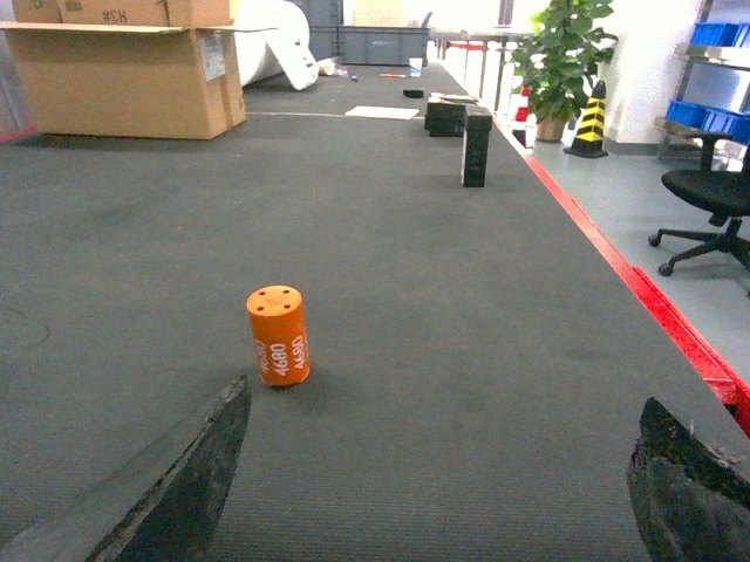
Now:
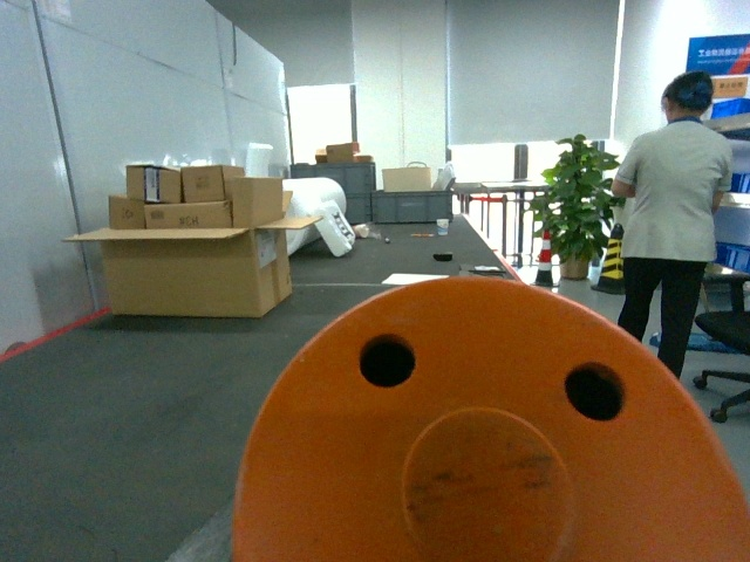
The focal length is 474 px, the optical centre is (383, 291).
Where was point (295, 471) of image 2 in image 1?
moved
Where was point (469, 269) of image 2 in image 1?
[440, 97]
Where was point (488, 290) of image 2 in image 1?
moved
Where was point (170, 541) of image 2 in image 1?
[108, 319]
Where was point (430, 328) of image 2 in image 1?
moved
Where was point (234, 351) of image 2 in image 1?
[181, 168]
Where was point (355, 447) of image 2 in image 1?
moved
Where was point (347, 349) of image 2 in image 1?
moved
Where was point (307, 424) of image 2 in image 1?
moved
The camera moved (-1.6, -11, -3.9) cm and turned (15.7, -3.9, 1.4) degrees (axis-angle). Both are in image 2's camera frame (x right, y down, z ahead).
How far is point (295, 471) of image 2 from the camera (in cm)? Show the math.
Match in image 1: it moved, so can't triangulate
Estimated depth ≈ 7.5 cm
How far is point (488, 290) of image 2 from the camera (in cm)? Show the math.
Match in image 1: it moved, so can't triangulate
Estimated depth ≈ 8.0 cm
